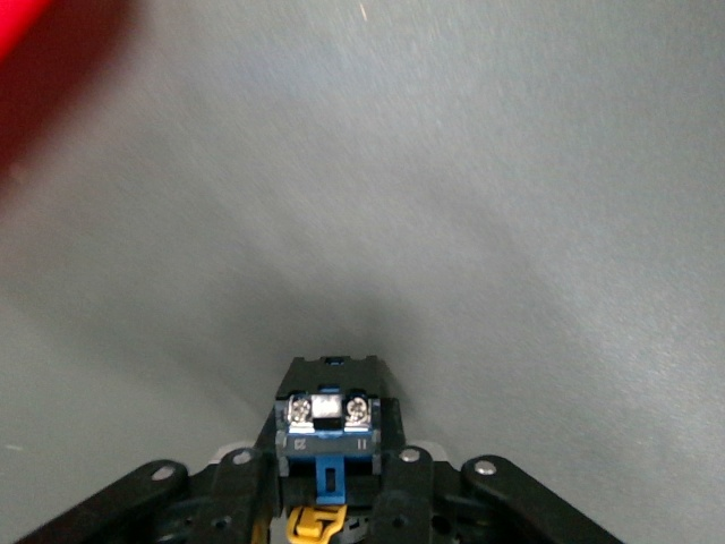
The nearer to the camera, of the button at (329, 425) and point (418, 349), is the button at (329, 425).
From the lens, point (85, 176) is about 16.3 cm away.
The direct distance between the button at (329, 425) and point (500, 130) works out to 10.5 cm.
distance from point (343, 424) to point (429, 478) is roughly 2.9 cm
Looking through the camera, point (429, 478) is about 10.6 cm away.
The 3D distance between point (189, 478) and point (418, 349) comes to 8.2 cm.
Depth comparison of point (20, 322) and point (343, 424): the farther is point (20, 322).
